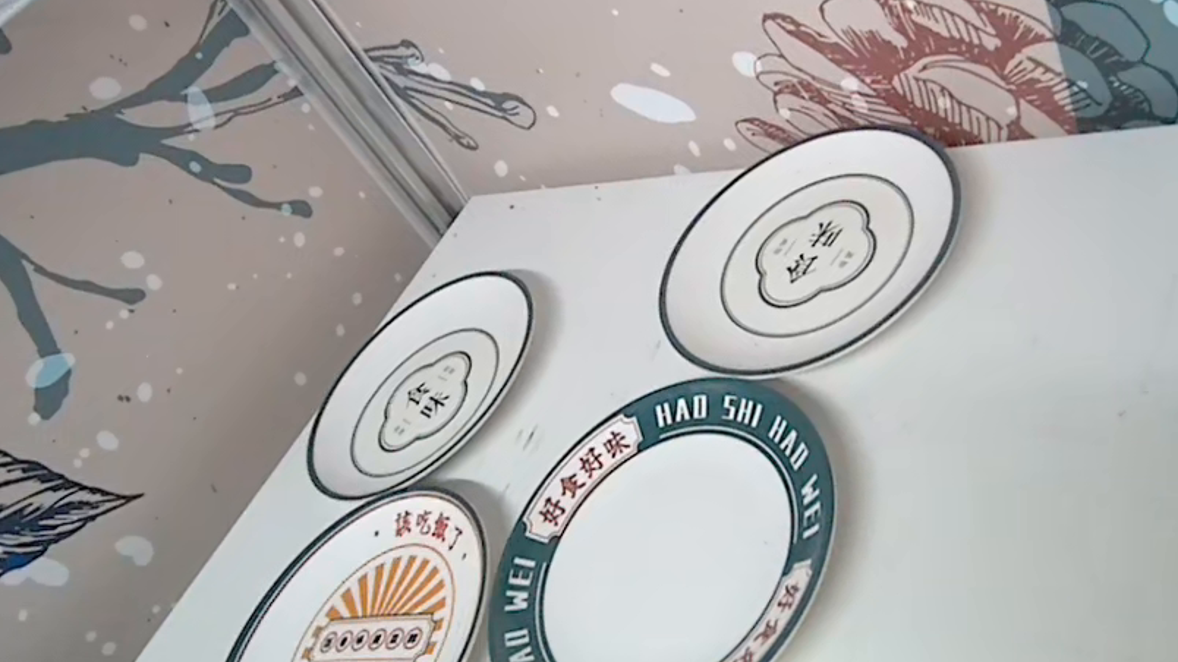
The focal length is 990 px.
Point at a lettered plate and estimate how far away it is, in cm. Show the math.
Position in the image: (808, 251)
Edge pixels: (665, 330), (952, 174)
Apparent span = √((952 − 665)² + (330 − 174)²) = 327 px
Real span ≈ 18.0 cm
Depth = focal length × real span ÷ apparent span = 990 × 18.0 ÷ 327 = 54.5 cm
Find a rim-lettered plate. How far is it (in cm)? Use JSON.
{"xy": [671, 544], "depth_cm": 47.0}
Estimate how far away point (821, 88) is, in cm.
61.2
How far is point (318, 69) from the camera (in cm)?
79.7
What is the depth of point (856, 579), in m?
0.41
